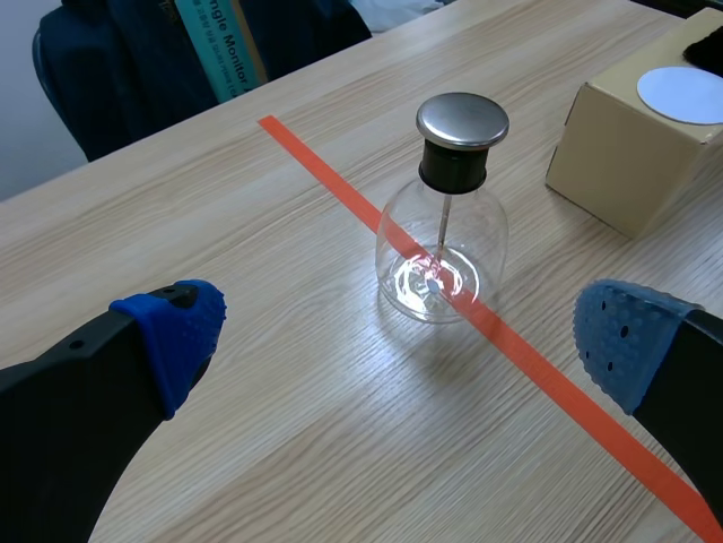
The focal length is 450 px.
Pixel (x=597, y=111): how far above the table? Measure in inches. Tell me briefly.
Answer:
Measured up from the table, pixel (x=597, y=111) is at 3.5 inches.
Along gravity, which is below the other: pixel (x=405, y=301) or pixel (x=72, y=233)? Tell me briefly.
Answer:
The one that's lower is pixel (x=72, y=233).
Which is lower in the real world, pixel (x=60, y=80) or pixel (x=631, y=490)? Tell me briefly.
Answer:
The one that's lower is pixel (x=631, y=490).
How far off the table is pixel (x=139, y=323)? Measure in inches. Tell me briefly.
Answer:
Measured up from the table, pixel (x=139, y=323) is at 9.0 inches.
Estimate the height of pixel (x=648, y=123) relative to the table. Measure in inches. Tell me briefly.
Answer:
Relative to the table, the height of pixel (x=648, y=123) is 3.9 inches.
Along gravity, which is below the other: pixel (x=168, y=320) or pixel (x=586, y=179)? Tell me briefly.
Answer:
Of pixel (x=168, y=320) and pixel (x=586, y=179), pixel (x=586, y=179) is lower.
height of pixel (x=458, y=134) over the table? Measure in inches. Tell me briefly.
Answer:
Relative to the table, the height of pixel (x=458, y=134) is 6.1 inches.
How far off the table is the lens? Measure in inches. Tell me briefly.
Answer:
The lens's height over the table is 11.7 inches.
